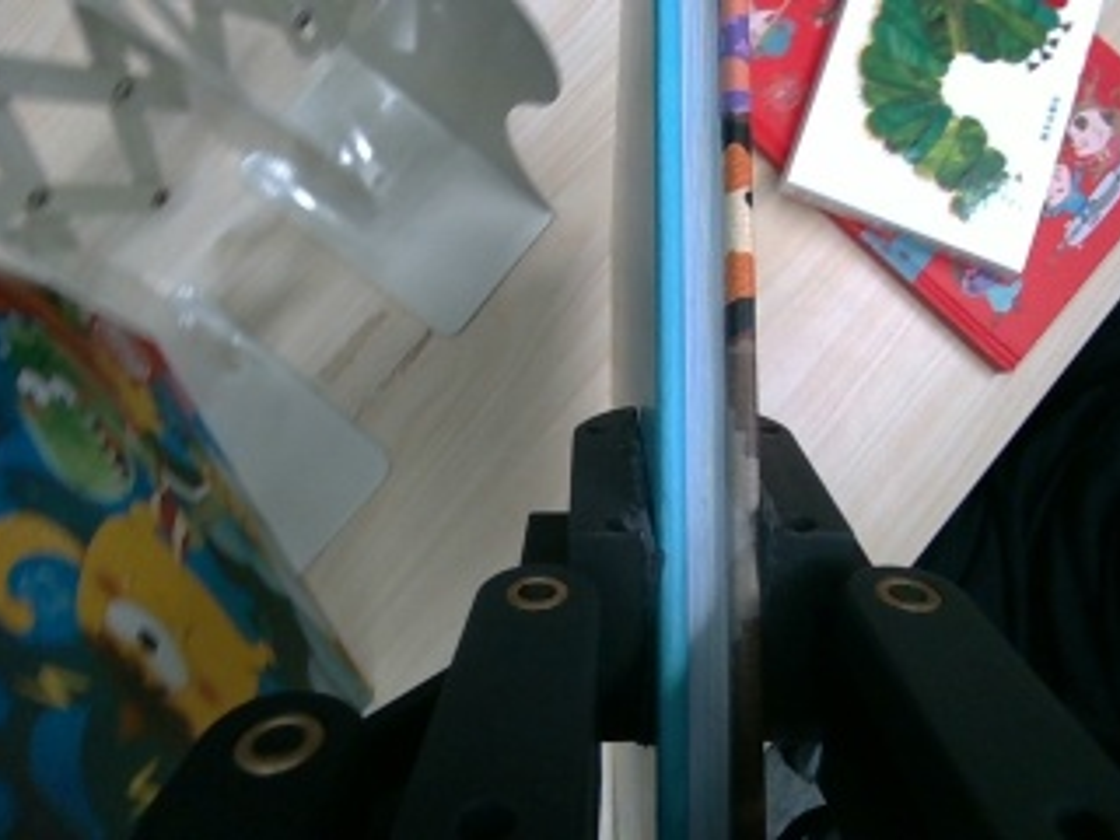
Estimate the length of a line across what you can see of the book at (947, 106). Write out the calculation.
Physical span ≈ 12.5 cm
Opposite edges: (823, 68), (1058, 140)
Span in pixels = √((1058 − 823)² + (140 − 68)²) = 246 px
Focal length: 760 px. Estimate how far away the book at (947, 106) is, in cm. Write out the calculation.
Depth = focal length × physical span / span in pixels = 760 × 12.5 / 246 = 38.6 cm
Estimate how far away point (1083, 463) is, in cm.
46.7
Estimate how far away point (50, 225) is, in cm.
28.6
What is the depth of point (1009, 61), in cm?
38.4
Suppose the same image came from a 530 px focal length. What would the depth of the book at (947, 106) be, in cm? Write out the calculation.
Depth = focal length × physical span / span in pixels = 530 × 12.5 / 246 = 26.9 cm
